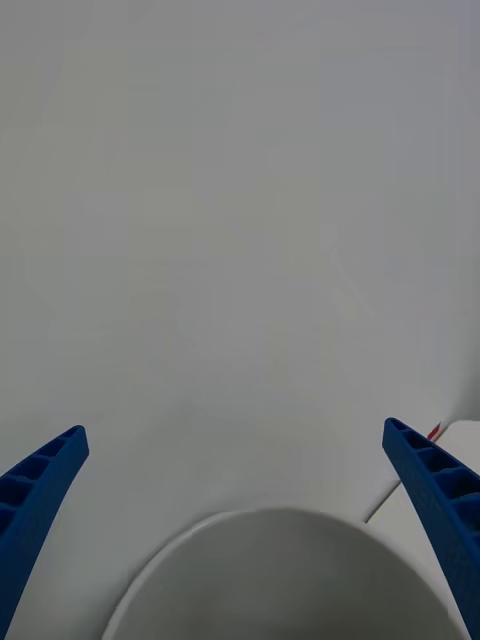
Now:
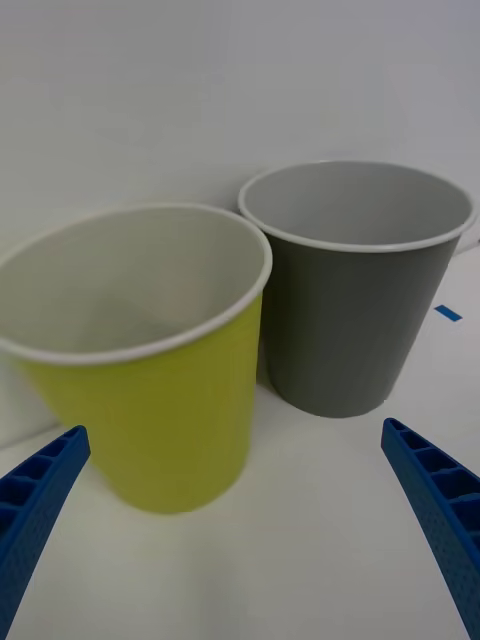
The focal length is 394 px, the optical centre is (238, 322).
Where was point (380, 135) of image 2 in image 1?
[296, 428]
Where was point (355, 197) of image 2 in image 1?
[281, 551]
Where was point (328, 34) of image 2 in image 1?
[198, 372]
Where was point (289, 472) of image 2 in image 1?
out of view
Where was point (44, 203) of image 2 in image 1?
out of view
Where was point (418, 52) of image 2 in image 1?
[323, 331]
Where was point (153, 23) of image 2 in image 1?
out of view
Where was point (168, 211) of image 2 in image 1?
out of view
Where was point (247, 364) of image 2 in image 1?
out of view
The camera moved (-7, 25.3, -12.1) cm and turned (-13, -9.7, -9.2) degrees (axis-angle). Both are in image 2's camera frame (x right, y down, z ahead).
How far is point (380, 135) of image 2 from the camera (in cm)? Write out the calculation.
Match in image 1: (296, 428)
Lens distortion: small
Without the rotation = (296, 428) rotated by (13, 9.7, 9.2) degrees = (352, 352)
Disparity in y = 352 - 135 = 217 px
Pixels from centre = 352 - 322 = 30 px
Depth = (focal length * move down - pixels from centre * move ahead) / disparity = (394 * 25.3 - 30 * (-12.1)) / 217 = (9968.2 - (-363)) / 217 = 10331.2 / 217 = 47.6 cm
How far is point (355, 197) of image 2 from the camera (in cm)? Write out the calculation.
Match in image 1: (281, 551)
Lens distortion: small
Without the rotation = (281, 551) rotated by (13, 9.7, 9.2) degrees = (314, 456)
Disparity in y = 456 - 197 = 259 px
Pixels from centre = 456 - 322 = 134 px
Depth = (focal length * move down - pixels from centre * move ahead) / disparity = (394 * 25.3 - 134 * (-12.1)) / 259 = (9968.2 - (-1621.4)) / 259 = 11589.6 / 259 = 44.7 cm
